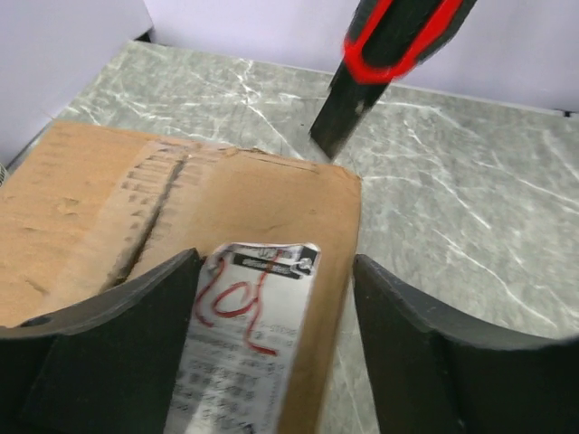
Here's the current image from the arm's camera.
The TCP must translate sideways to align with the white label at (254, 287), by 0.008 m to the left.
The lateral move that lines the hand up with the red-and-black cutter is 0.040 m to the right.
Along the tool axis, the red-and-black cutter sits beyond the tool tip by 0.041 m.
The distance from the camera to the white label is 0.147 m.
